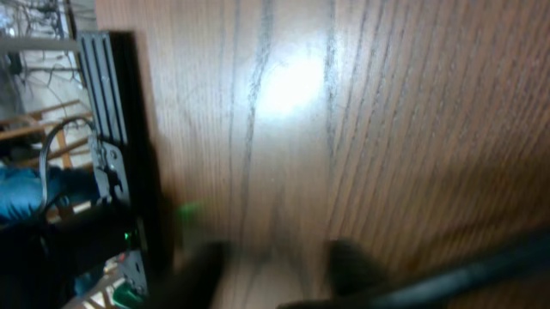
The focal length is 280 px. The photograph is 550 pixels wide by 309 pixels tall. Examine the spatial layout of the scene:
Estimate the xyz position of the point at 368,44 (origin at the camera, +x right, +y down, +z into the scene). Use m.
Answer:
(0.046, -0.056, 0.140)

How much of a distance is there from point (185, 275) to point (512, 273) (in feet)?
0.499

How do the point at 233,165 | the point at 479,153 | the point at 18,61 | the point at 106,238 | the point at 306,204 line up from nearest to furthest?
the point at 479,153 → the point at 306,204 → the point at 233,165 → the point at 106,238 → the point at 18,61

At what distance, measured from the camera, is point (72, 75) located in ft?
6.034

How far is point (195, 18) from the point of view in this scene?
0.201 meters

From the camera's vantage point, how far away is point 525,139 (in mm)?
116

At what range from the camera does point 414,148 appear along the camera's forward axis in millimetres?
143

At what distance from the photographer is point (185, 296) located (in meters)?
0.061

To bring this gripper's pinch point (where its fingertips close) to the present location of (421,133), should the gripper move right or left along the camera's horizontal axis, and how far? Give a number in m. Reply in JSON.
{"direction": "right", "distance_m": 0.073}

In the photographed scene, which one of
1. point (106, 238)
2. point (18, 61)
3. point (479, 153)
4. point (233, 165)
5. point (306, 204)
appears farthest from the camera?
point (18, 61)

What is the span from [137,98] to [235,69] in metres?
0.132

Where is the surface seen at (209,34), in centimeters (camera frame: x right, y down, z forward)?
(-4.8, -8.5, 19.8)

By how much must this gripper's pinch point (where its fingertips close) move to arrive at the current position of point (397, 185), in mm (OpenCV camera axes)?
(67, -17, 58)

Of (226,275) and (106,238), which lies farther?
(106,238)

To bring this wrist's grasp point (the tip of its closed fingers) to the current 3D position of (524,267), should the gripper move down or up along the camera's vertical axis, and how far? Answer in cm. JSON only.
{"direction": "down", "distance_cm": 1.9}

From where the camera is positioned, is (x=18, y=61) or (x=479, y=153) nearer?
(x=479, y=153)

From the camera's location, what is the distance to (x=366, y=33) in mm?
139

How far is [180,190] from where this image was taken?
28.0cm

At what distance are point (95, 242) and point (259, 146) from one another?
0.770 feet

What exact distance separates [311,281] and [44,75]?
8.698 ft

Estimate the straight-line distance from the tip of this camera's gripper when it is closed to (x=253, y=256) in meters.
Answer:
0.162

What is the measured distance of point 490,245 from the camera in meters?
0.136

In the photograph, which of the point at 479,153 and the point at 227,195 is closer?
the point at 479,153

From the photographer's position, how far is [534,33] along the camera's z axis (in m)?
0.106

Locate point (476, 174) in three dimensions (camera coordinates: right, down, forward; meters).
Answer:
(0.094, 0.009, 0.130)

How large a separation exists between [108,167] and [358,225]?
0.259m

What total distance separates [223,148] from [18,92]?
3094 mm
